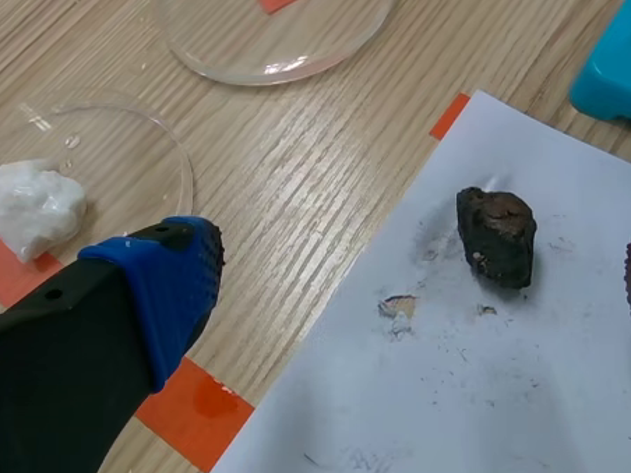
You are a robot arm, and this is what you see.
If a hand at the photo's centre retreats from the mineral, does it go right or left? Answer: left
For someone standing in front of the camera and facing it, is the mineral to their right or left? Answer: left
